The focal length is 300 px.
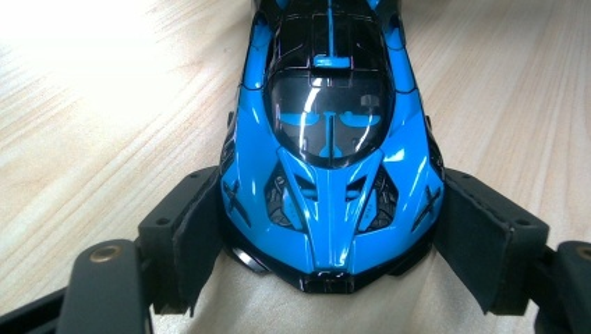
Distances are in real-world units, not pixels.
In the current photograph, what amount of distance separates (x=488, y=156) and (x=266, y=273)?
98 millimetres

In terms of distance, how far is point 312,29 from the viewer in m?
0.09

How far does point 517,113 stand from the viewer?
0.13m

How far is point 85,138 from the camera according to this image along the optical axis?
125mm

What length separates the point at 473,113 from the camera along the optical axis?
132mm

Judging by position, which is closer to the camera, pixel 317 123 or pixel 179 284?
pixel 179 284

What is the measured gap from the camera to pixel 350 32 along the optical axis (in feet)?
0.30

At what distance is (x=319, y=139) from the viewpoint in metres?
0.09

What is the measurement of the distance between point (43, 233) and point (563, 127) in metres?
0.21

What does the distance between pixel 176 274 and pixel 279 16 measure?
3.47 inches

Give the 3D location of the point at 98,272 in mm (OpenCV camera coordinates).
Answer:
(-37, 19, 56)

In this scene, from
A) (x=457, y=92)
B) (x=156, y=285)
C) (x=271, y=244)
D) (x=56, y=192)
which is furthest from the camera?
(x=457, y=92)

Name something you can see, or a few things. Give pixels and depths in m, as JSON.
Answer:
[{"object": "car", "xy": [328, 139], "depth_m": 0.094}]

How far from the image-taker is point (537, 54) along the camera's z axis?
152mm

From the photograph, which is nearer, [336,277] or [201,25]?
[336,277]

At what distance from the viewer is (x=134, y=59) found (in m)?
0.15

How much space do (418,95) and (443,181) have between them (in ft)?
0.10

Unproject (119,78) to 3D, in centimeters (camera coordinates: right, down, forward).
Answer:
(-8.3, -4.2, 14.2)
